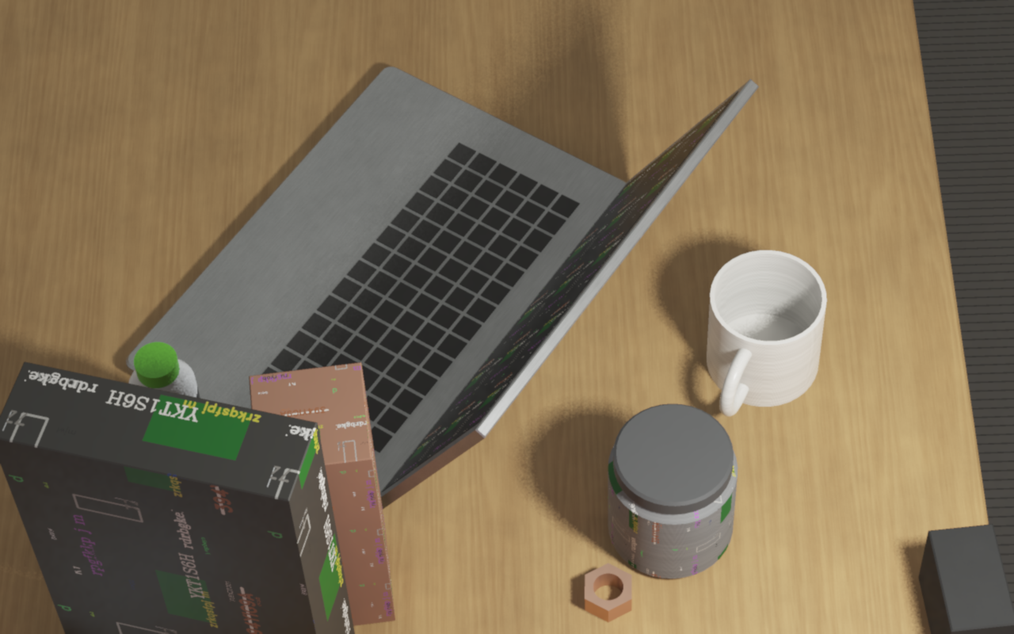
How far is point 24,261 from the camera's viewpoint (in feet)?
6.241

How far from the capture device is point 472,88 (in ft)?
6.513

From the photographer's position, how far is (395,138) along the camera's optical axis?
1.943m

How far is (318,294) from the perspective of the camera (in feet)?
6.105

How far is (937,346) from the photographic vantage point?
6.006ft

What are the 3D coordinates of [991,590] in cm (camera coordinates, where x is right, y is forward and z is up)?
(31.7, 164.0, -17.9)

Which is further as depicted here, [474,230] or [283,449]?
[474,230]

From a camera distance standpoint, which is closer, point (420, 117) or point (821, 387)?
point (821, 387)

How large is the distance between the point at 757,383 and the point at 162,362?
421mm

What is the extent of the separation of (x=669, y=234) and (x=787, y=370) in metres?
0.178

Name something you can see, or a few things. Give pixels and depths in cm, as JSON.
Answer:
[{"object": "jar", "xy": [672, 490], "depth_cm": 165.2}, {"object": "nut", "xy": [608, 578], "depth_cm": 171.9}]

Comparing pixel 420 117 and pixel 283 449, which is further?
pixel 420 117

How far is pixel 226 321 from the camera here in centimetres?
185.0

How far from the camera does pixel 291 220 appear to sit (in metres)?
1.901

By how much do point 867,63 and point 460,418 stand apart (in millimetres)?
518

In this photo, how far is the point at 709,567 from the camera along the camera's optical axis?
1.732m

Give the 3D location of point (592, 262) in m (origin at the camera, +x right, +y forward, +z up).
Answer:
(0.058, 1.703, 0.037)

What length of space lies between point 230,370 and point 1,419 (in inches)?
14.37
